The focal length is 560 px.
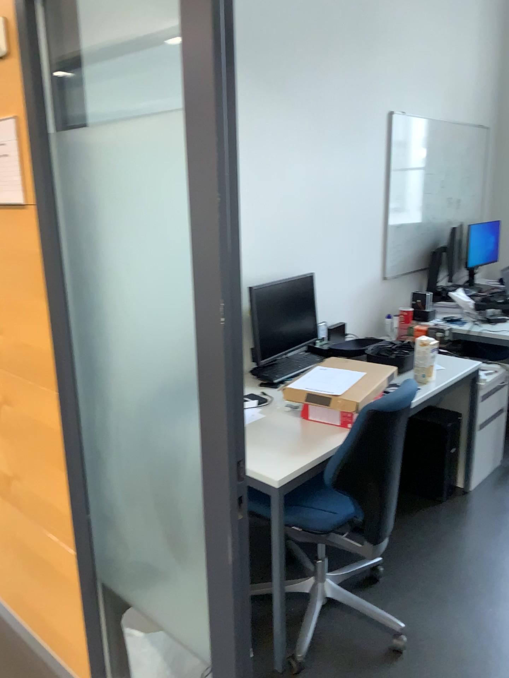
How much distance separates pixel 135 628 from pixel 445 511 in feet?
5.75

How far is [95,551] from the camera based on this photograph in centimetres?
164

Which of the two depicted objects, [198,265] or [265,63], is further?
[265,63]

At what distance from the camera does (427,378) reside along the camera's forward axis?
7.19ft

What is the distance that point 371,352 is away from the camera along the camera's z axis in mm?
2787

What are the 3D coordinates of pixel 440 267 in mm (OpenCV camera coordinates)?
(1334, -458, 4023)

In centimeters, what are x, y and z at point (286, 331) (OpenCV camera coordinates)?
(16, 0, 272)

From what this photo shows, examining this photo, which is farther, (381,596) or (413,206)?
(413,206)

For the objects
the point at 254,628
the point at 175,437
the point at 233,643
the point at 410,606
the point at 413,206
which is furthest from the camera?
the point at 413,206

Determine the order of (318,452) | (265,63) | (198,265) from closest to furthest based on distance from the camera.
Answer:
1. (198,265)
2. (318,452)
3. (265,63)

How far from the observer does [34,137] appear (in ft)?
4.39

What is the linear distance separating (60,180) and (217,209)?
1.91 ft

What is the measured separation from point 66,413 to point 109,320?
0.38m

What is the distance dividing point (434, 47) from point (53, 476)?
3492 mm

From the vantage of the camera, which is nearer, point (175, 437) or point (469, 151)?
point (175, 437)

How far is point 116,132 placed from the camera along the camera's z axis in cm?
122

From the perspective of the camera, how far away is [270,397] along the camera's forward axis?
7.36ft

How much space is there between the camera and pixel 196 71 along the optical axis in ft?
3.04

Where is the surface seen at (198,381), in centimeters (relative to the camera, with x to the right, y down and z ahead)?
(-10, 9, 106)

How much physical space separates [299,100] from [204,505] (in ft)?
7.47

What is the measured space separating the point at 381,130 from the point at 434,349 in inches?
54.1

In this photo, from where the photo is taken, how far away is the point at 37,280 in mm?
1625

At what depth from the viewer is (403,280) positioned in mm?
3904
